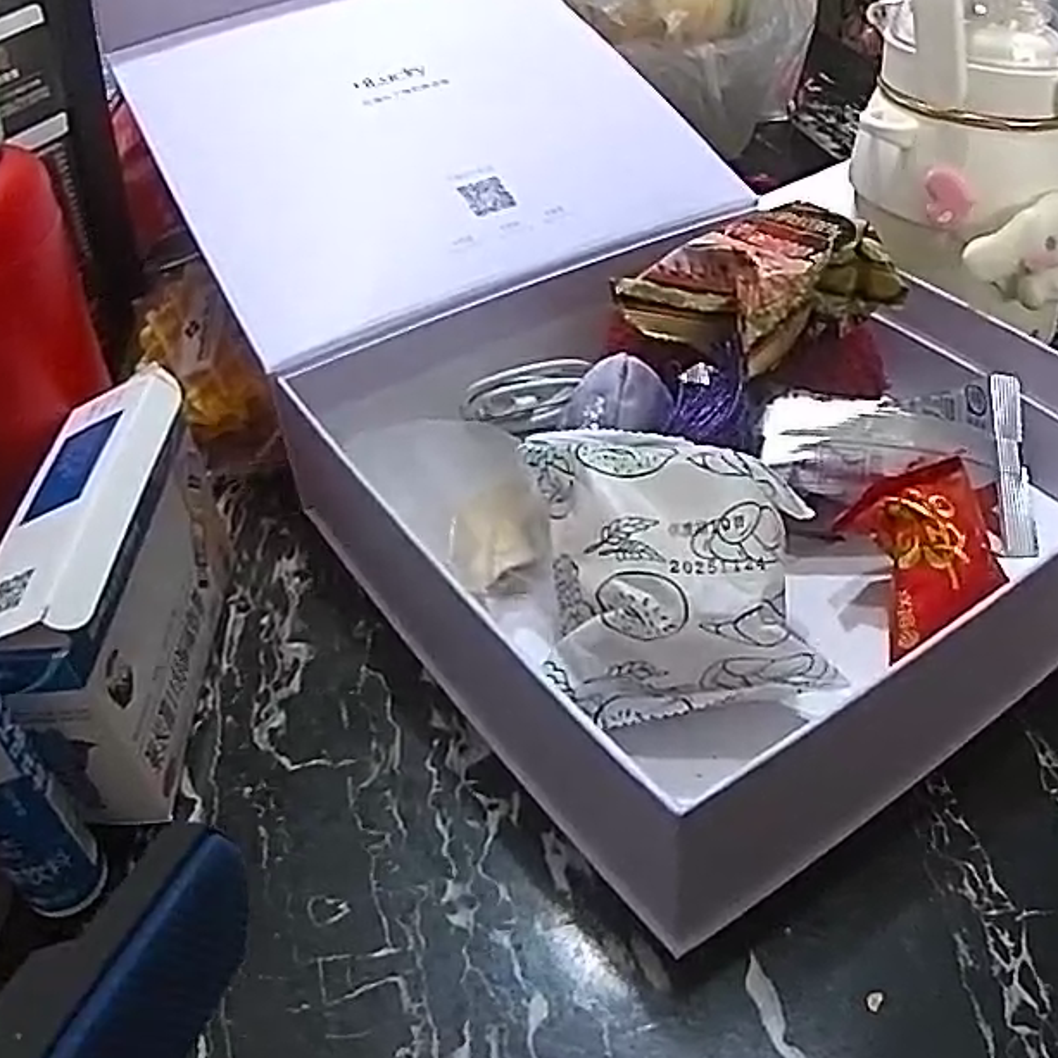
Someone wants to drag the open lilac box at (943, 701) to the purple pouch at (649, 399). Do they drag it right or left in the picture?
left
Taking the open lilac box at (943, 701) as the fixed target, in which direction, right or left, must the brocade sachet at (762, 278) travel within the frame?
right
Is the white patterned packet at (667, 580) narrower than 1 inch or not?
no
